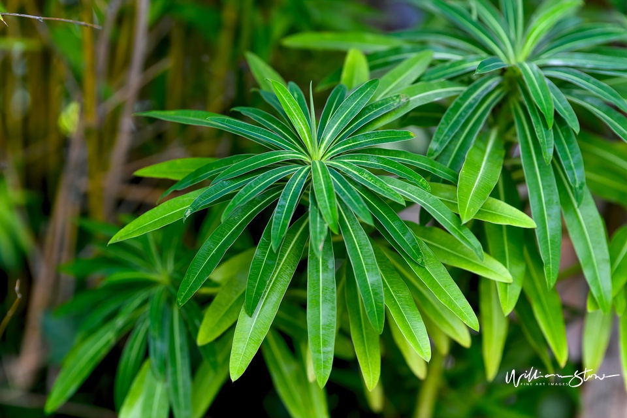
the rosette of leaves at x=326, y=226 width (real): 24.7 cm
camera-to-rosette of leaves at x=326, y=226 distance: 40.1 cm
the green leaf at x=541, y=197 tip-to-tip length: 12.4 cm
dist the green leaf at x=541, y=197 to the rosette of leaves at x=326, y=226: 15.7 cm
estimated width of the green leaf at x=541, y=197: 1.9 cm
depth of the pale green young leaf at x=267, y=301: 42.2 cm
